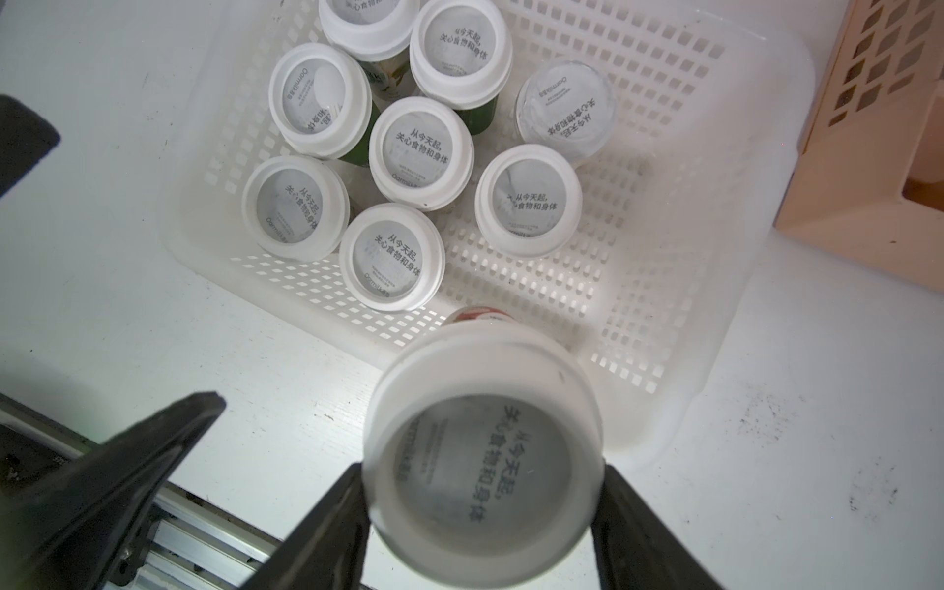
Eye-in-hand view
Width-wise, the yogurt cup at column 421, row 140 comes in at 2.8 inches.
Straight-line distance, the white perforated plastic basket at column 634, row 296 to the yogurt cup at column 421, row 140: 7.6 inches.
